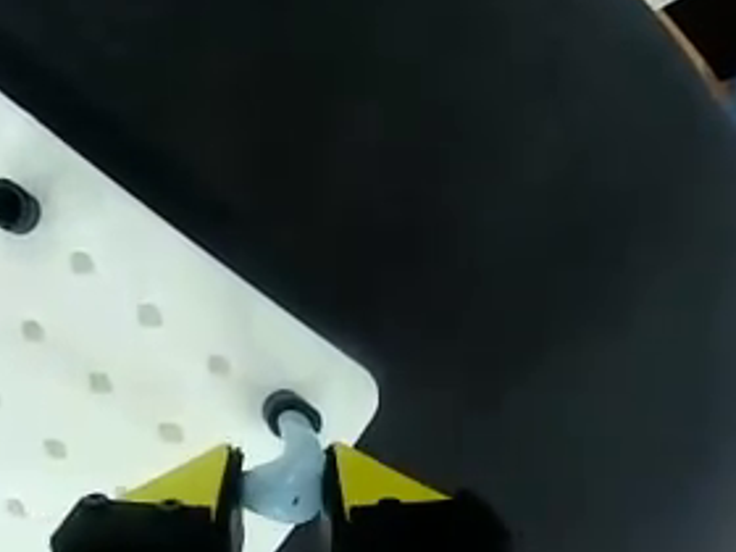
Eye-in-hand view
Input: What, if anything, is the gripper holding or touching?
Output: The gripper is holding a smooth, pale blue object with a narrow end.
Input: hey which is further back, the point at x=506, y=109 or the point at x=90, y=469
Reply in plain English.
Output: The point at x=506, y=109 is more distant.
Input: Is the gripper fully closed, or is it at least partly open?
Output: Partly open
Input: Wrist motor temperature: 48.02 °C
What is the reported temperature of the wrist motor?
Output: 48.02 °C
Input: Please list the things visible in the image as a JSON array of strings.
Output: ["white board with grey spots", "black round fittings", "pale blue object", "yellow and black gripper fingers", "dark surface"]
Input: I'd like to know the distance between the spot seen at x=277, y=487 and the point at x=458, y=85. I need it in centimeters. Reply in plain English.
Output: Best guess: 12.4 centimetres.
